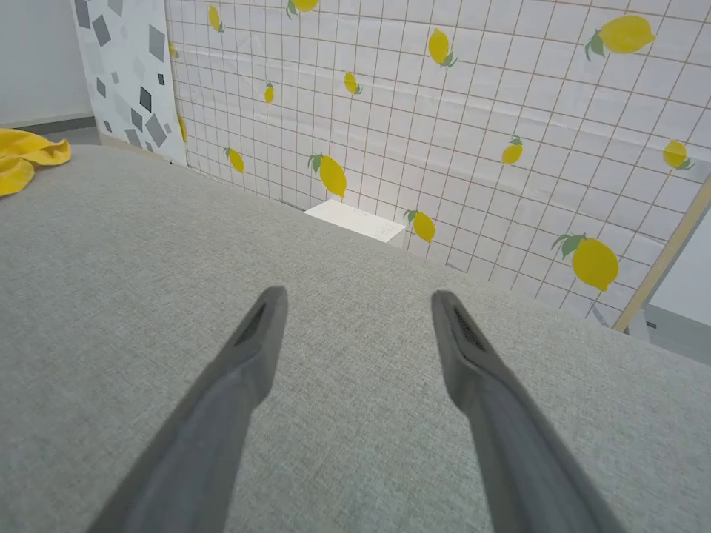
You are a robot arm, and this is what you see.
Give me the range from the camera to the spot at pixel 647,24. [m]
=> 0.502
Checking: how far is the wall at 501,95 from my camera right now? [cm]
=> 63.4
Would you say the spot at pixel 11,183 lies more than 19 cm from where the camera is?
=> Yes.
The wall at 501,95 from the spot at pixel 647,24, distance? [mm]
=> 210
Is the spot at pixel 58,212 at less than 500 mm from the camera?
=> Yes.
